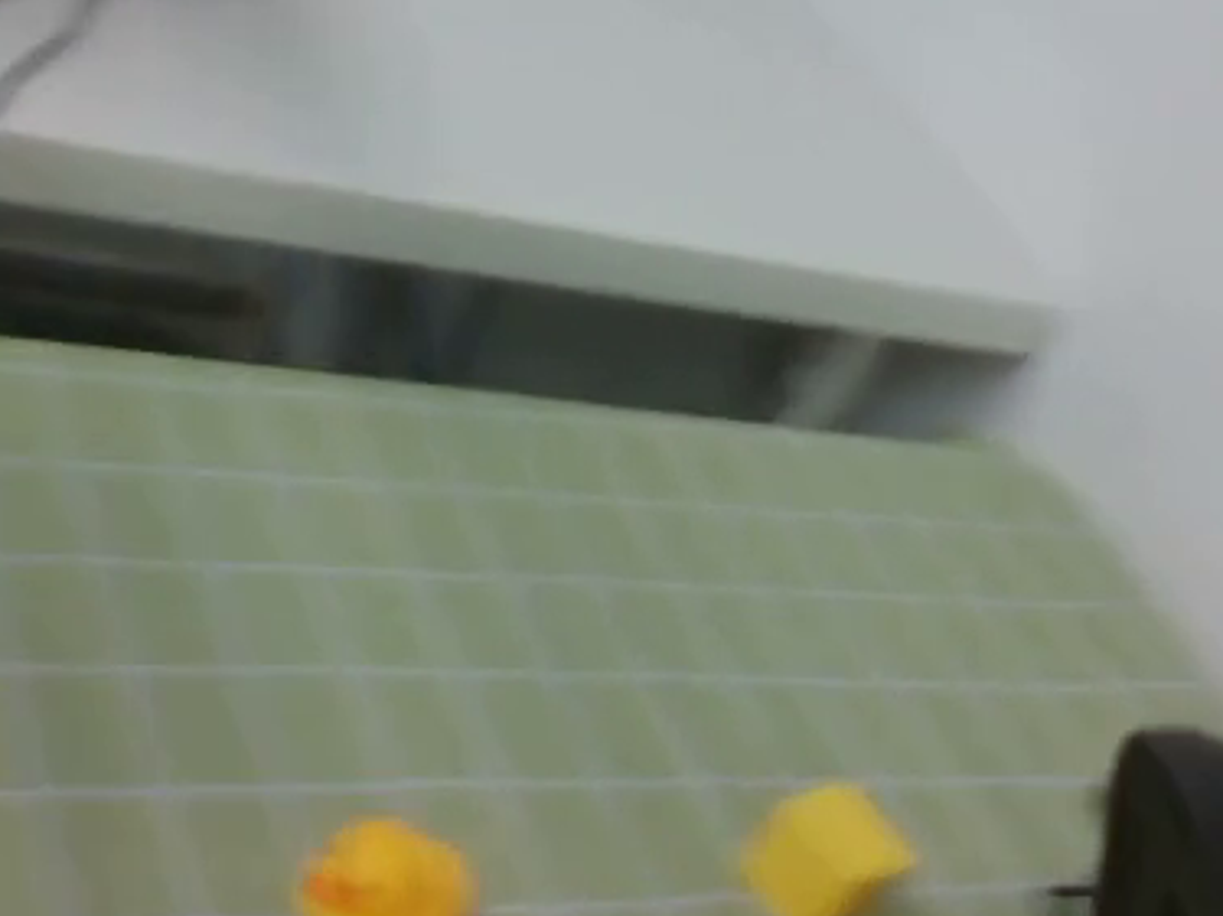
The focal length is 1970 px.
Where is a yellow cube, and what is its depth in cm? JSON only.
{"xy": [833, 862], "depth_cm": 62.9}
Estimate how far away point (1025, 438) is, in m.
1.044
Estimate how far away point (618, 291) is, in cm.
91.9
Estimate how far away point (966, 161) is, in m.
1.105
